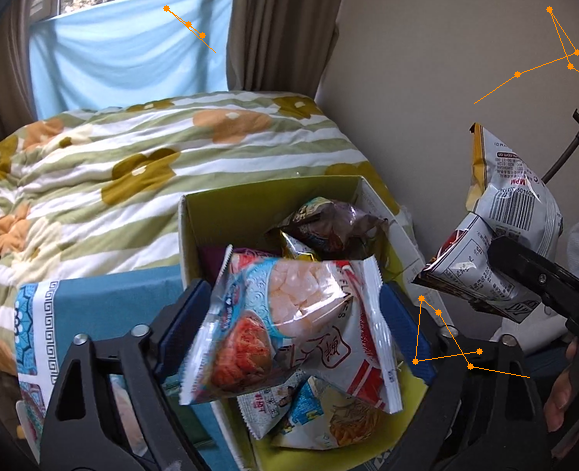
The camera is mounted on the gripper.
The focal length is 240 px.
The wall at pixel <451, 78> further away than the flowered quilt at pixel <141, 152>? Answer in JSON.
{"estimate": false}
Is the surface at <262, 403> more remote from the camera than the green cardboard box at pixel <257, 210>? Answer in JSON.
{"estimate": false}
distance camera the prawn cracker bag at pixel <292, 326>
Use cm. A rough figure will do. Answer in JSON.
{"estimate_cm": 11}
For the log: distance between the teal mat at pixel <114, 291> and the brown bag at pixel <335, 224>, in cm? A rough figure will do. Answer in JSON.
{"estimate_cm": 34}
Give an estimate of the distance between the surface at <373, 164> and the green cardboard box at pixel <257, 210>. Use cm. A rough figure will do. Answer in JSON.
{"estimate_cm": 82}
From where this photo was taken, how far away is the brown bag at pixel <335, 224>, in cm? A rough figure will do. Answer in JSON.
{"estimate_cm": 28}
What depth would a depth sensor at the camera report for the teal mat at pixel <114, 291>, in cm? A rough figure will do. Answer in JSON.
{"estimate_cm": 29}
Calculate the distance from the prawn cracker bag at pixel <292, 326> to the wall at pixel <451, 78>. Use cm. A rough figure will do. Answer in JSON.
{"estimate_cm": 80}
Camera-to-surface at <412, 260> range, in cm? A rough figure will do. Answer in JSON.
{"estimate_cm": 26}
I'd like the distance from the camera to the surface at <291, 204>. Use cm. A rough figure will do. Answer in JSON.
{"estimate_cm": 32}
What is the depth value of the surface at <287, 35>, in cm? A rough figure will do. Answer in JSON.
{"estimate_cm": 91}
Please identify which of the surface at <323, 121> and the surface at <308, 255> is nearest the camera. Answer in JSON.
{"estimate": "surface at <308, 255>"}
